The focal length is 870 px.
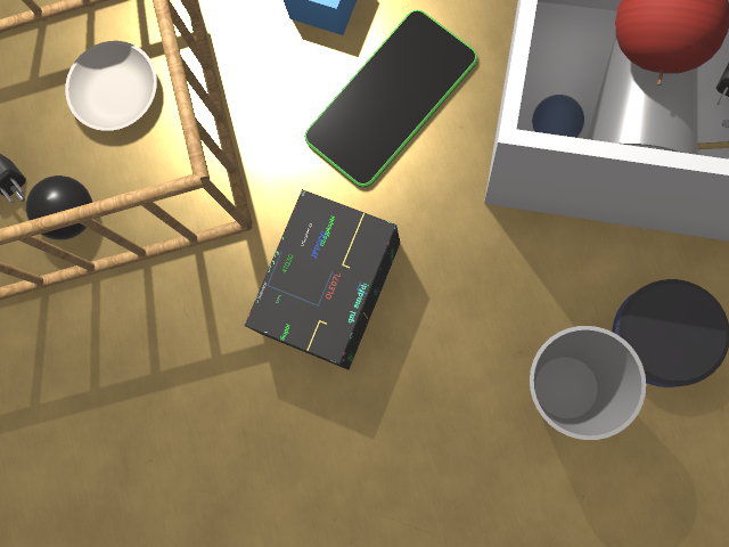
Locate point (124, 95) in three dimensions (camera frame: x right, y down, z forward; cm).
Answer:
(-22.1, -16.5, 79.9)

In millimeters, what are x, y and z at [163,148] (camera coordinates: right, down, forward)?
(-184, -114, 791)

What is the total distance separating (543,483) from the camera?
2.350 ft

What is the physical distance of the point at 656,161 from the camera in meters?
0.581

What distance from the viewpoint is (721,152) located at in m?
0.746

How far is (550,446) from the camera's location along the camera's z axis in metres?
0.721

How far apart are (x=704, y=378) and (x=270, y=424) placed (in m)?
0.353

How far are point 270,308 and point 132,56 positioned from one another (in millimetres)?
291

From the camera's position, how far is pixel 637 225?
738mm

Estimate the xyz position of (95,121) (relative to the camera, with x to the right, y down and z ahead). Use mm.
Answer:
(-246, -139, 789)

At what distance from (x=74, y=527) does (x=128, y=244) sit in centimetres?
24.8

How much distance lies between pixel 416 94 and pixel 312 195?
0.151 metres

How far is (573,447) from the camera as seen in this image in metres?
0.719

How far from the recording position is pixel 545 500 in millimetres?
714

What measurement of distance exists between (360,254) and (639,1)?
272mm

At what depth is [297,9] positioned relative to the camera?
774mm

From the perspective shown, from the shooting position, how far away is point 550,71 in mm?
770
